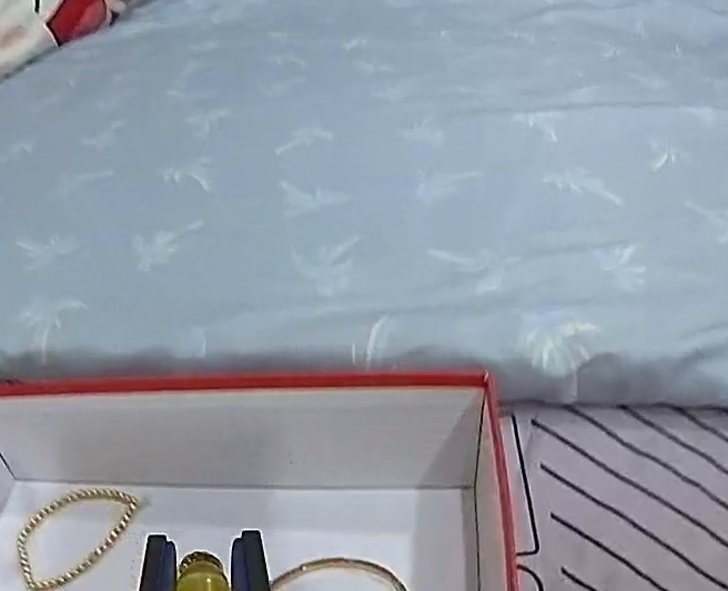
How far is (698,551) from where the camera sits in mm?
248

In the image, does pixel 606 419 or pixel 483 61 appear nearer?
pixel 606 419

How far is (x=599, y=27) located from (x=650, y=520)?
2.039 feet

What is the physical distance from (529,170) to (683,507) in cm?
24.3

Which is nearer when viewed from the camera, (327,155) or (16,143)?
(327,155)

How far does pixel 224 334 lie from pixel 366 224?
11.6cm

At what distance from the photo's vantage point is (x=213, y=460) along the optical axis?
28.1cm

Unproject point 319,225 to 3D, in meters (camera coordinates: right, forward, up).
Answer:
(-0.025, 0.399, 0.041)

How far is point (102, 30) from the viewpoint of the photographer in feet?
2.878

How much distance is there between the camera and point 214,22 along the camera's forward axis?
807mm

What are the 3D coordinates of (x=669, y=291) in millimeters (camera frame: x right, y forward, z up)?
(160, 333, 7)

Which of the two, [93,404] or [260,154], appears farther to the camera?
[260,154]

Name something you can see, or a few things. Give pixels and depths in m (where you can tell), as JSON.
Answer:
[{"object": "gold bead bracelet", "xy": [81, 532]}, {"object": "red-edged white box", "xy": [497, 510], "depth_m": 0.212}, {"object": "gold bangle", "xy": [381, 588]}]

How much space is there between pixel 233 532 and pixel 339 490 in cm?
4.9

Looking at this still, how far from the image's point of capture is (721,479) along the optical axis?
0.905 feet

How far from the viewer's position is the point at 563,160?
44.9 centimetres

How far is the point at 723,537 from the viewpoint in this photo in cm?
25.2

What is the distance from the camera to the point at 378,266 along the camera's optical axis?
36.3 cm
